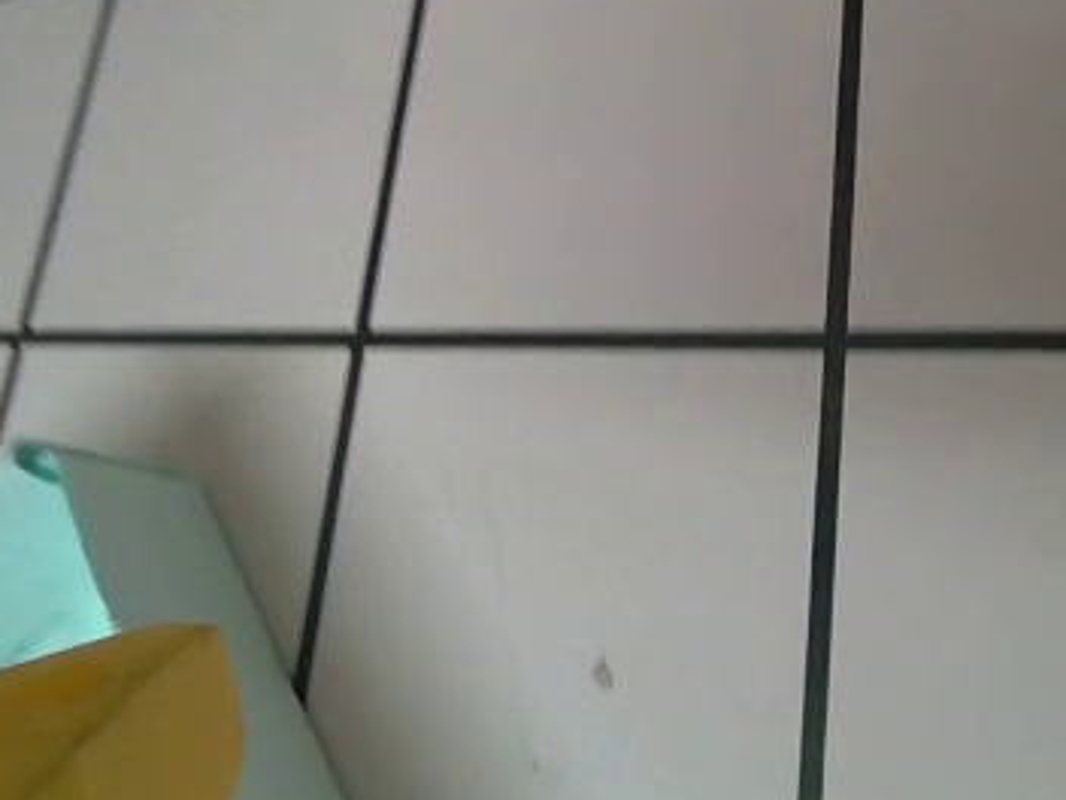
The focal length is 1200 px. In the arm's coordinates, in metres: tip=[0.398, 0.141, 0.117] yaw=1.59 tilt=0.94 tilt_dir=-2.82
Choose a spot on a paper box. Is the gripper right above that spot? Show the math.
Paper box: pixel (140, 546)
Where the gripper would land: (937, 719)
Gap right in the picture ≈ -0.134 m
Gap up in the picture ≈ 0.032 m
Picture right, in the arm's axes = (cos(yaw), sin(yaw)) = (cos(1.59), sin(1.59)) = (-0.019, 1.000)
Picture up, in the arm's axes = (-sin(yaw), cos(yaw)) = (-1.000, -0.019)
Move = gap right * picture right + gap up * picture up = -0.134 * (-0.019, 1.000) + 0.032 * (-1.000, -0.019) = (-0.029, -0.135) m
Goal = tip + move = (0.398, 0.141) + (-0.029, -0.135) = (0.369, 0.006) m
Length of the move = sqrt((-0.029)^2 + (-0.135)^2) = 0.138 m
Lined up (within 0.02 m)? 0.138 >= 0.02, so no
